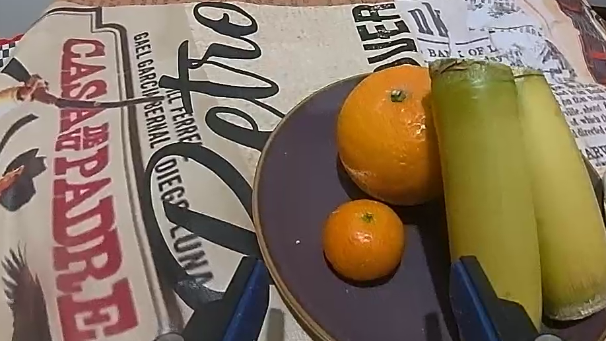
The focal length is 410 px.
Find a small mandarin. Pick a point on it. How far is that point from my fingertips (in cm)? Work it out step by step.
Where the fingertips would meet: at (361, 267), depth ≈ 13.1 cm
Small mandarin: at (362, 232), depth ≈ 15.6 cm
Forward = object depth - fingertip depth = 15.6 - 13.1 = 2.5 cm
Right of the fingertips ≈ 0.0 cm
Down from the fingertips ≈ -0.7 cm
Total distance = √(forward² + right² + down²) = √(2.5² + 0.0² + (-0.7)²) = 2.6 cm
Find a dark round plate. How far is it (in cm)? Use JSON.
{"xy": [391, 330], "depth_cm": 14.8}
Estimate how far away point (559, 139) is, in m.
0.155
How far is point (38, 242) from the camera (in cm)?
15.4
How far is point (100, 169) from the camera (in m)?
0.197
